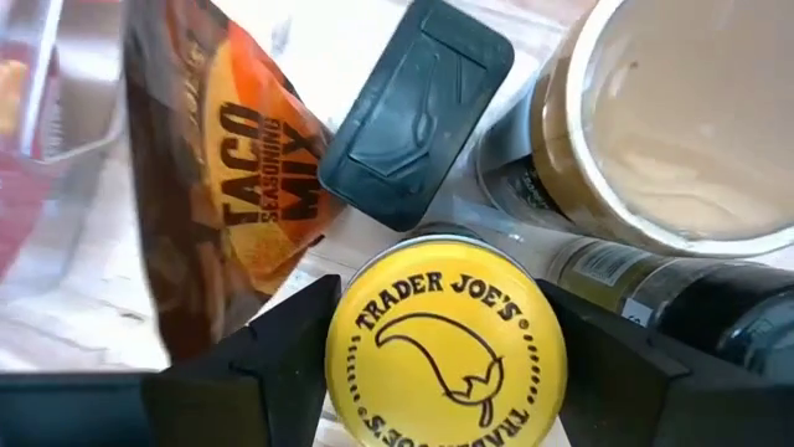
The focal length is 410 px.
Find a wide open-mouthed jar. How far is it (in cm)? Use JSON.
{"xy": [682, 124], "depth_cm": 7.4}
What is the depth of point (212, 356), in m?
0.063
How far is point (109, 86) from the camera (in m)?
0.191
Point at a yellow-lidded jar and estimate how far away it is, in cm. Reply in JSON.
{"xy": [448, 352], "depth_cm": 7.4}
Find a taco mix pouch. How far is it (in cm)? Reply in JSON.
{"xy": [236, 186], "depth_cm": 10.8}
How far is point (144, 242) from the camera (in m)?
0.066
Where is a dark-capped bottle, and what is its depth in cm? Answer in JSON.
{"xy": [713, 301], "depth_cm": 9.1}
